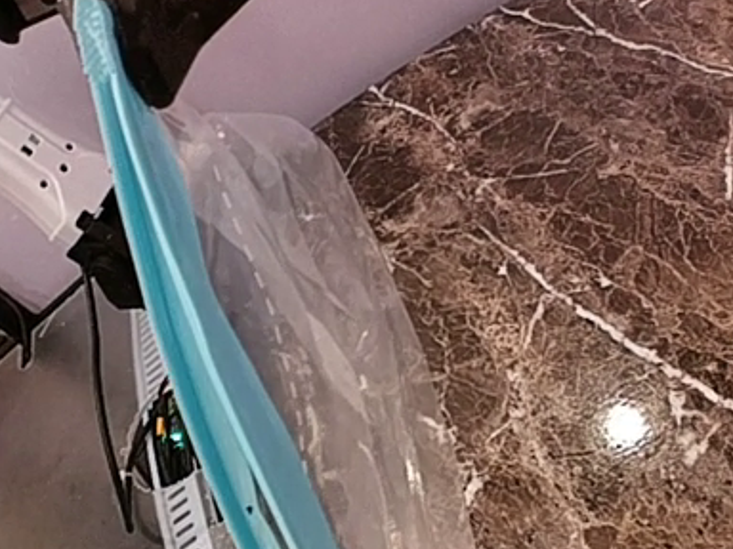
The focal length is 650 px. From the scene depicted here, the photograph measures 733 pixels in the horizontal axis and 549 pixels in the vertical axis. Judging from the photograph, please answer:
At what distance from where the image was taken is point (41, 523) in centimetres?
50.4

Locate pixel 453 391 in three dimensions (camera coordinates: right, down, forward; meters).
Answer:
(0.053, 0.071, 0.390)

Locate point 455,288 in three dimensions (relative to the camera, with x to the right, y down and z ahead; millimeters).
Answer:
(60, 10, 439)

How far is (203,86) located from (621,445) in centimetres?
51.0

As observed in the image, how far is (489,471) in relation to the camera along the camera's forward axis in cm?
34.6

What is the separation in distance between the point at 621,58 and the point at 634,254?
21.4cm

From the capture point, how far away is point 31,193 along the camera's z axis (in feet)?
1.339

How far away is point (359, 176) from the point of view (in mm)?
568

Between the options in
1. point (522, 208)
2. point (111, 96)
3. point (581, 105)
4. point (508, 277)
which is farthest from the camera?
point (581, 105)

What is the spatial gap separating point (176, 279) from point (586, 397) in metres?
0.304

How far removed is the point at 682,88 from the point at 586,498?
12.74 inches

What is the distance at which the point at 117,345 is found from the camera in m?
0.597

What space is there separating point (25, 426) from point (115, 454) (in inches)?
6.97

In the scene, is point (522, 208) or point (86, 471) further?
point (86, 471)

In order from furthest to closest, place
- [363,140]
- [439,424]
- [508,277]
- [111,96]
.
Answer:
[363,140]
[508,277]
[439,424]
[111,96]

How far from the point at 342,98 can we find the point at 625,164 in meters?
0.342

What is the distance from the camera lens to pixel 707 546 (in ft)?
0.863

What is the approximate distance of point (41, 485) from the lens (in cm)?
53.6

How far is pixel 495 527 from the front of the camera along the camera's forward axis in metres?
0.324

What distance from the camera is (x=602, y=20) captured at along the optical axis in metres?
0.549

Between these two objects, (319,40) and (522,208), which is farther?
(319,40)

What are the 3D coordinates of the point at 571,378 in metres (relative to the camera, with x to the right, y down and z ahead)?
(0.117, 0.058, 0.356)

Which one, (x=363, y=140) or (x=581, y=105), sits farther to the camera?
(x=363, y=140)
